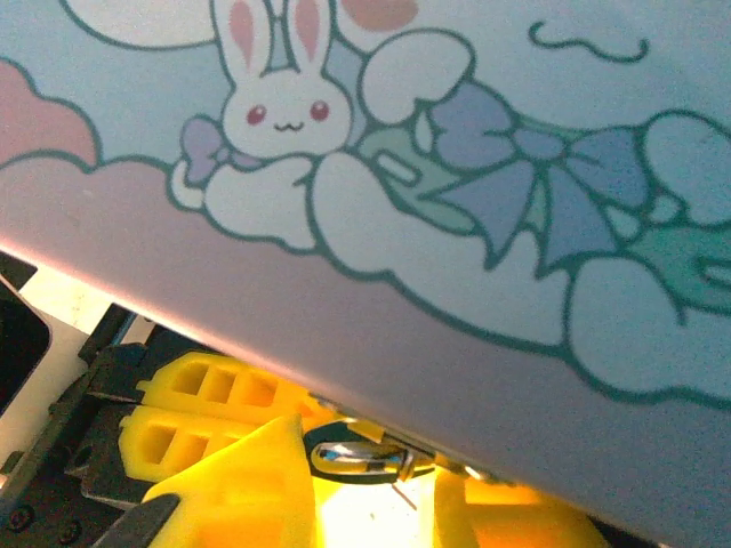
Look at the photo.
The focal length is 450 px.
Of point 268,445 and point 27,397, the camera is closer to point 268,445.
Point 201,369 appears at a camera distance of 139 millimetres.
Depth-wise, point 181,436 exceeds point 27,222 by 62 millimetres.
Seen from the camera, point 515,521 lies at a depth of 57 millimetres.
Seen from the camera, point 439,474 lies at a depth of 72 millimetres.
